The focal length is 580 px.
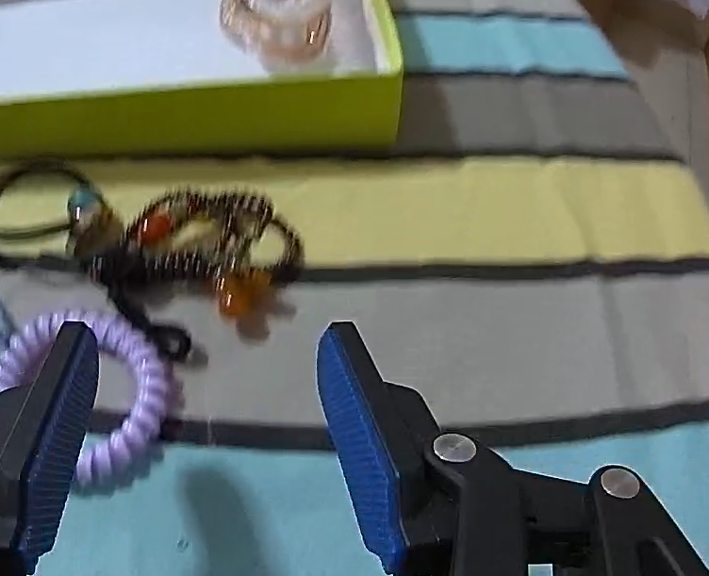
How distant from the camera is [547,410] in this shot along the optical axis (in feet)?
0.511

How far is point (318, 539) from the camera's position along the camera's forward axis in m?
0.133

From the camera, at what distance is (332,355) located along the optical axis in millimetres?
112

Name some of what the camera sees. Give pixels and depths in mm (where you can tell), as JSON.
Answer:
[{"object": "green tray", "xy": [105, 126], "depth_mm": 184}, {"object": "striped bedspread", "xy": [491, 210], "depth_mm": 194}, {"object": "black cord necklace", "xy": [21, 210]}]

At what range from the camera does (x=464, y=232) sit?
7.41 inches

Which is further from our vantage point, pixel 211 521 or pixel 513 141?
pixel 513 141

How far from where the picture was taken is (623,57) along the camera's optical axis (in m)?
1.136

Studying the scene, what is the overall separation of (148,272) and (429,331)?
0.085 m

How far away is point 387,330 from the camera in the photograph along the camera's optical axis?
16.7 cm

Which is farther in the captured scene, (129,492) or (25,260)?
(25,260)

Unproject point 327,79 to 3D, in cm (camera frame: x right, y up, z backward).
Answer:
(-0.7, 6.7, -18.0)

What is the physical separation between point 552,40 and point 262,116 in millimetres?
161

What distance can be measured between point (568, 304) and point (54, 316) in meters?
0.157

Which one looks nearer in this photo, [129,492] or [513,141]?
[129,492]

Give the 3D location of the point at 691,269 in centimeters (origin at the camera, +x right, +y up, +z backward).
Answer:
(12.3, 0.1, -18.4)

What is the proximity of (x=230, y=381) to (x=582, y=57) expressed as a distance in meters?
0.219

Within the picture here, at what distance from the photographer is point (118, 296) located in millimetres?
160

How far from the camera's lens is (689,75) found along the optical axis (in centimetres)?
112.4
